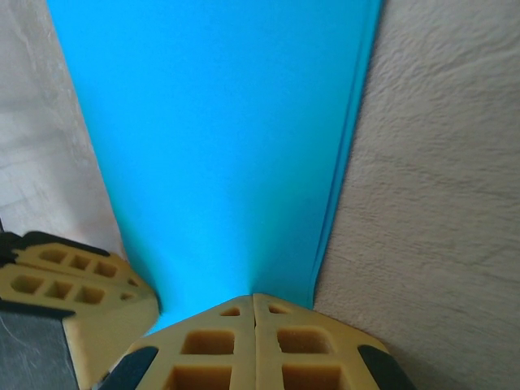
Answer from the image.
Operator: The gripper should point straight at the blue sheet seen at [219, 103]. How far must it move in each in-plane direction, in mm? Use a full sentence.
Robot: The end effector points straight at the blue sheet after shifting 9 millimeters left and 58 millimeters up.
Operator: depth of the blue sheet
Measure in mm. Use a full sentence.
Robot: The estimated depth of the blue sheet from the camera is 70 millimeters.
